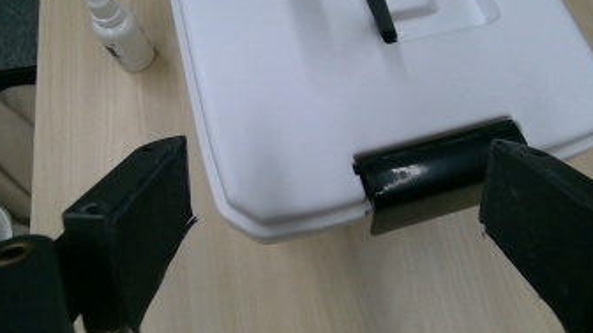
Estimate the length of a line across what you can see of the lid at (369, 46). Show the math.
Physical span: about 17.8 cm
Edge pixels: (187, 85), (563, 5)
Span in pixels = sqrt((563 - 187)^2 + (85 - 5)^2) = 384 px
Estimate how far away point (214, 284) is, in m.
0.266
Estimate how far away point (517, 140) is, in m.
0.154
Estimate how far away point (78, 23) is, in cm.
33.1
